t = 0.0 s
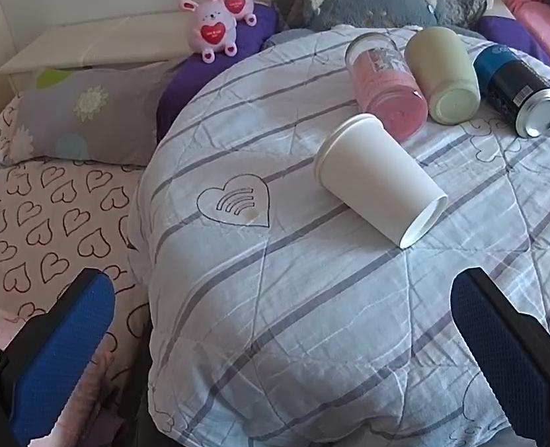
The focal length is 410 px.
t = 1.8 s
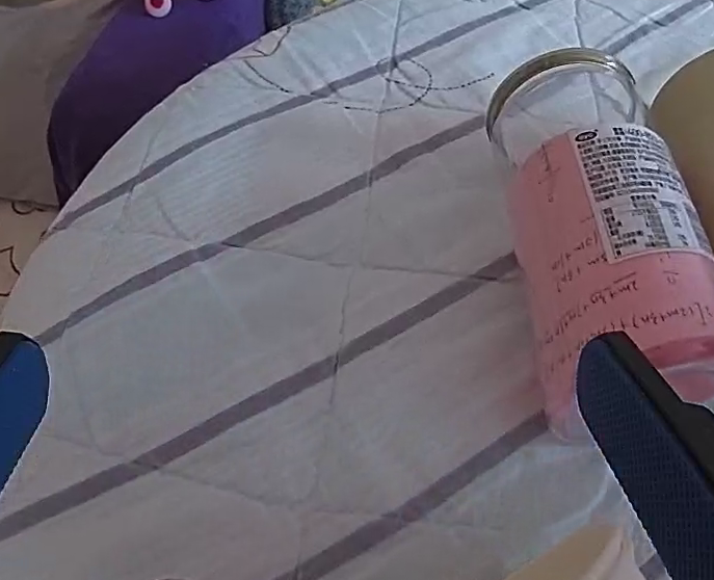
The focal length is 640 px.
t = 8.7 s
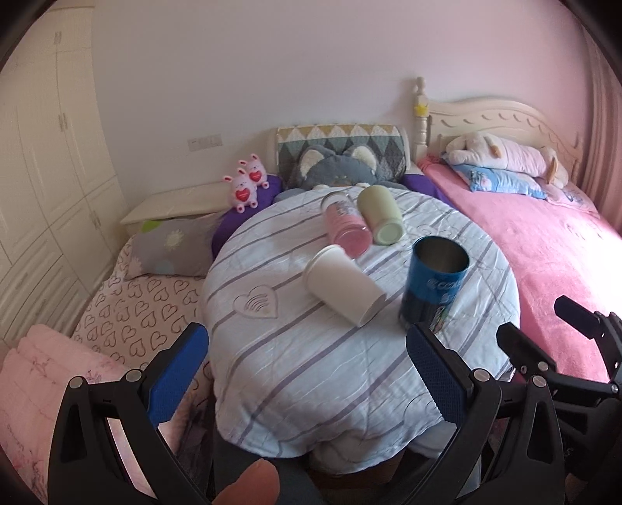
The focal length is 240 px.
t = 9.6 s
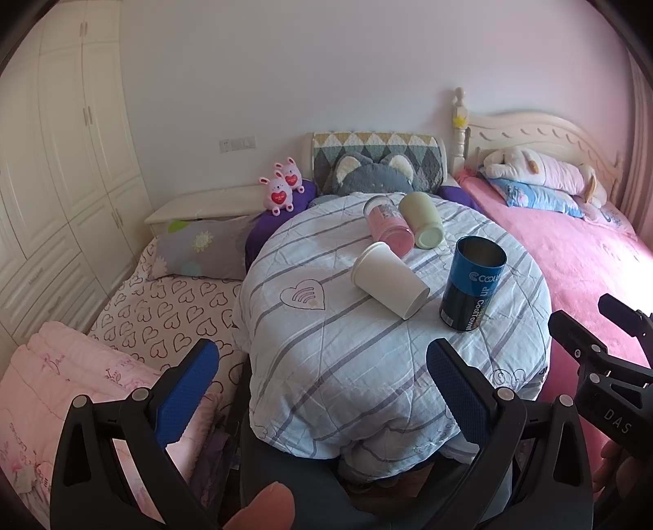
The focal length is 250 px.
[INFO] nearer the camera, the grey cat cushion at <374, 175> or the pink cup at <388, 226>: The pink cup
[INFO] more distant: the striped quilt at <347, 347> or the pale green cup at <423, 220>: The pale green cup
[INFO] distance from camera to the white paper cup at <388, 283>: 30.9 cm
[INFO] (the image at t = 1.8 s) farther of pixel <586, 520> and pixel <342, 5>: Pixel <342, 5>
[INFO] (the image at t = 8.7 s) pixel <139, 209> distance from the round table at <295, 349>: 168.8 cm
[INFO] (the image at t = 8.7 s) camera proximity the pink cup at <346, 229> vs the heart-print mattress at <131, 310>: The pink cup
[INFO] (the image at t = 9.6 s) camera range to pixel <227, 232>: 112.1 cm
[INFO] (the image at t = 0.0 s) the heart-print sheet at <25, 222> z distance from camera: 97.4 cm
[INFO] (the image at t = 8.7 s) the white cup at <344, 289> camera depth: 27.7 cm
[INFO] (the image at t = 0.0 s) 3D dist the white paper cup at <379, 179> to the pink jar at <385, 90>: 11.7 cm
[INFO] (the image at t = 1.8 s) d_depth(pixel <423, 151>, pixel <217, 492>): 8.3 cm
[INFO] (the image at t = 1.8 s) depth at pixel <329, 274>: 25.0 cm
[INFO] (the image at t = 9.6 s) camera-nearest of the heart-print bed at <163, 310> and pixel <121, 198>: The heart-print bed at <163, 310>
